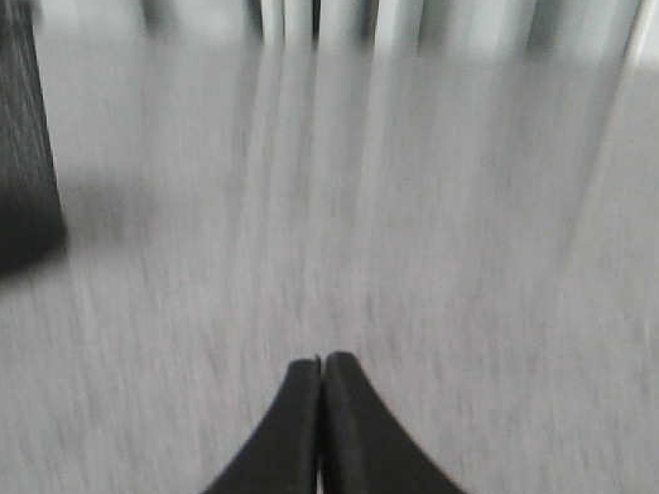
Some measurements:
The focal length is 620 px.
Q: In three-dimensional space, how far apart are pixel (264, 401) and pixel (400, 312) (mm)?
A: That's roughly 74 millimeters.
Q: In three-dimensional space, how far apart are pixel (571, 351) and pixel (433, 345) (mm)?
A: That's roughly 54 millimeters.
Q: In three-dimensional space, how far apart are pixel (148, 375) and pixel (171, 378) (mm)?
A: That's roughly 8 millimeters.
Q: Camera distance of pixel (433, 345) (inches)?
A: Roughly 9.5 inches from the viewpoint.
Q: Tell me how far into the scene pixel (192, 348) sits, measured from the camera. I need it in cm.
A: 23.0 centimeters or so.
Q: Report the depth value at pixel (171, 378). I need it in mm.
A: 216 millimeters or so.
